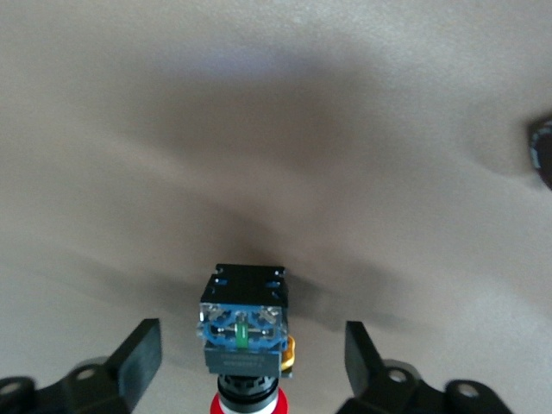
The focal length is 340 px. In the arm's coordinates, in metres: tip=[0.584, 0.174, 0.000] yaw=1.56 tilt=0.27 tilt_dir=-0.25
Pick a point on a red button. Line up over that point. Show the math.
Red button: at (245, 331)
Spot straight below the gripper: (256, 329)
Offset right in the image ≈ -0.001 m
Offset up in the image ≈ 0.018 m
Image right, in the arm's axes = (cos(yaw), sin(yaw)) = (cos(1.56), sin(1.56)) = (0.011, 1.000)
Image up, in the arm's axes = (-sin(yaw), cos(yaw)) = (-1.000, 0.011)
Move = offset right × image right + offset up × image up = -0.001 × (0.011, 1.000) + 0.018 × (-1.000, 0.011) = (-0.018, -0.001) m
Target = tip + move = (0.584, 0.174) + (-0.018, -0.001) = (0.566, 0.173) m
Length of the move = √((-0.018)² + (-0.001)²) = 0.018 m
Already lined up (within 0.02 m)? 0.018 < 0.02, so yes
